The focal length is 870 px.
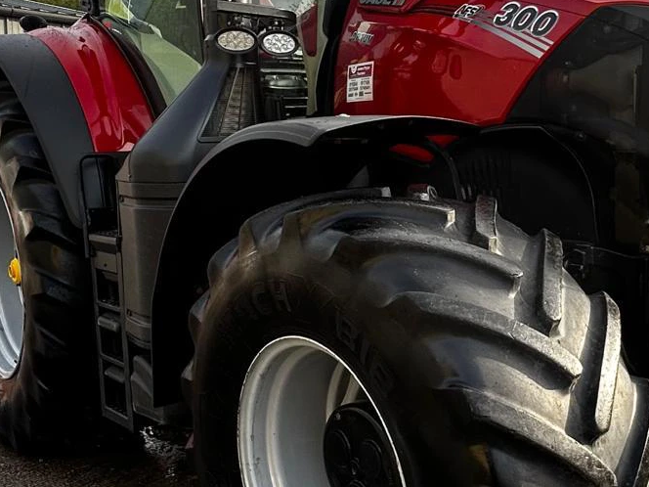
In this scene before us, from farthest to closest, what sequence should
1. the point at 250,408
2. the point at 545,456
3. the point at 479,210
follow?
the point at 250,408 > the point at 479,210 > the point at 545,456

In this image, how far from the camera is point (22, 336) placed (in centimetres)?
340

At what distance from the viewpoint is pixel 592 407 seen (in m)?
1.39

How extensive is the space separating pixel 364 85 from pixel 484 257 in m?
0.94

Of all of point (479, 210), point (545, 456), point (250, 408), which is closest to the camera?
point (545, 456)

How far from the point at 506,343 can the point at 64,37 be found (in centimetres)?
264

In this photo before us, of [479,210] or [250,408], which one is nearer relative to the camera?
[479,210]

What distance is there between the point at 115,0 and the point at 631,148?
2260 mm

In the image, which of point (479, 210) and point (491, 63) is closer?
point (479, 210)

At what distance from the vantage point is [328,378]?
6.66 ft

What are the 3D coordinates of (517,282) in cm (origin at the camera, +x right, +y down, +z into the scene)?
(34, 7, 149)

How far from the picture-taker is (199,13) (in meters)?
2.90

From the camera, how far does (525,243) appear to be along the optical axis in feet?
5.32

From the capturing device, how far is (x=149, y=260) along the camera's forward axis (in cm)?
247

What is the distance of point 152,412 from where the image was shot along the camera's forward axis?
8.34ft

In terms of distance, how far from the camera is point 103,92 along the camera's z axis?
316 cm

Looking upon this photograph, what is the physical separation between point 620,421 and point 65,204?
7.13 ft

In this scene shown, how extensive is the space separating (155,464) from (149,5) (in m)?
1.68

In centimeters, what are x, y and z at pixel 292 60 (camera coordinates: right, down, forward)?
(-8, -54, 259)

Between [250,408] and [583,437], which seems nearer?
[583,437]

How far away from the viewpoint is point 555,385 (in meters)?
1.39

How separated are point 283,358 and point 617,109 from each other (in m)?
0.92

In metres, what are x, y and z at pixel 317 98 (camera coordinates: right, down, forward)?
(-0.01, -0.42, 2.54)
